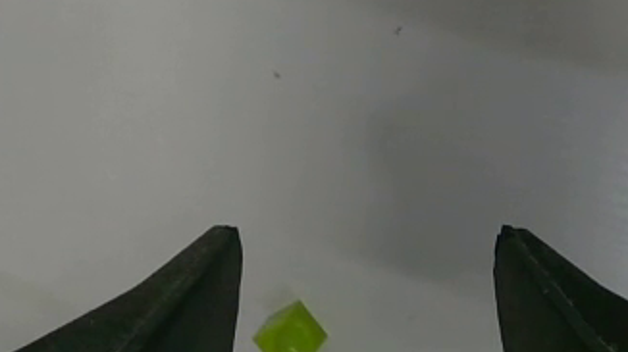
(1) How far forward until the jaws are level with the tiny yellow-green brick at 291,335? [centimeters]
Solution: The tiny yellow-green brick at 291,335 lies ahead of the gripper tips, along the gripper axis, by 3 centimeters.
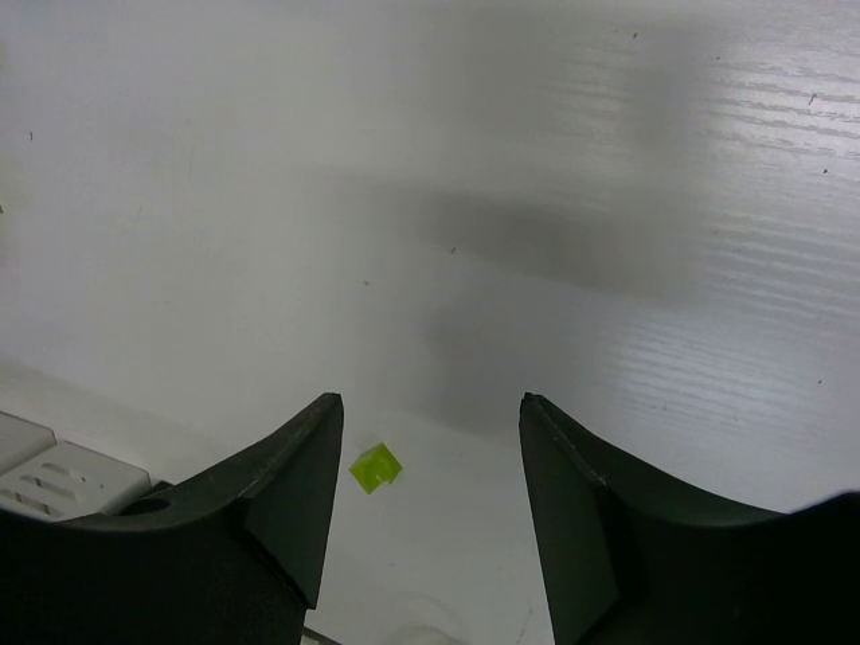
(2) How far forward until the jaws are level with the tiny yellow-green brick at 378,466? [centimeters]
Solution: The tiny yellow-green brick at 378,466 lies ahead of the gripper tips, along the gripper axis, by 3 centimeters.
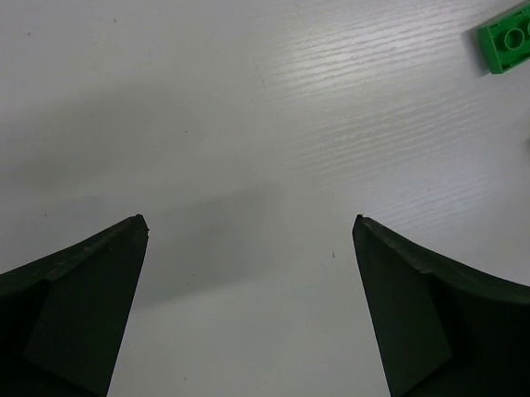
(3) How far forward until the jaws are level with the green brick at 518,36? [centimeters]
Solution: The green brick at 518,36 lies ahead of the gripper tips, along the gripper axis, by 13 centimeters.
